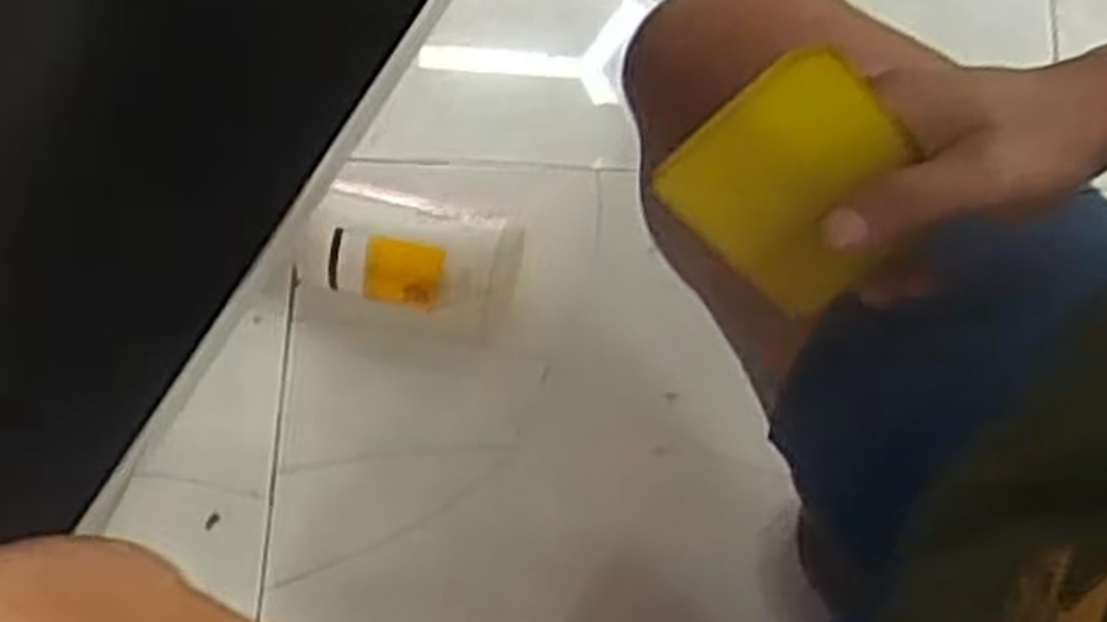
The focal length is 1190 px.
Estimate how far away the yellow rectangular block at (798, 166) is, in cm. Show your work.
Edge pixels: (878, 95), (717, 256)
Real span ≈ 8.1 cm
Span in pixels = √((878 - 717)² + (256 - 95)²) = 228 px
Depth = focal length × real span / span in pixels = 1190 × 8.1 / 228 = 42.3 cm
